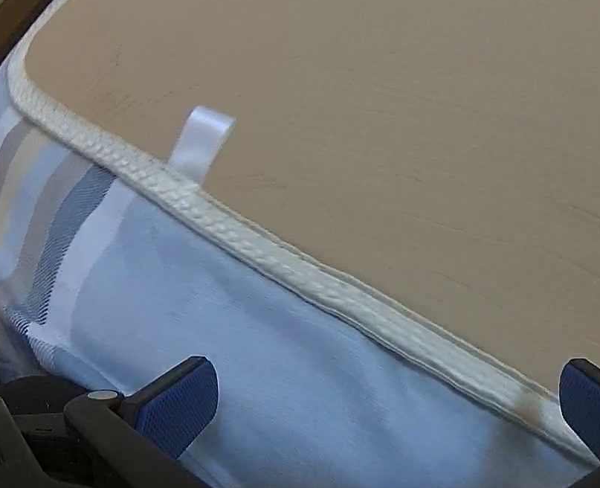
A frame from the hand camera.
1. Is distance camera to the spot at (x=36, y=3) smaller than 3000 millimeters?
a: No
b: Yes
b
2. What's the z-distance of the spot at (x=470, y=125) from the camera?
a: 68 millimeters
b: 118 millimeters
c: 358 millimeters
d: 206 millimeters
d
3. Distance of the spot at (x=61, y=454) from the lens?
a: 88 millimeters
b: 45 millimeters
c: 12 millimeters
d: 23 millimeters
a
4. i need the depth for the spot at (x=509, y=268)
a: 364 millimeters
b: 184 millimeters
b
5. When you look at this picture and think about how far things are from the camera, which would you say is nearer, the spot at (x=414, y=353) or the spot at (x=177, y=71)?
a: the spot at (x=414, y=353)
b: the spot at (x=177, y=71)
a
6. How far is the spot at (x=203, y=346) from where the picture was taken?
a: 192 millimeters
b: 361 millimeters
a
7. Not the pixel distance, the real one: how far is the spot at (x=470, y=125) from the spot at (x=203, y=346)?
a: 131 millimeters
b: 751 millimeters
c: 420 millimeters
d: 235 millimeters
a
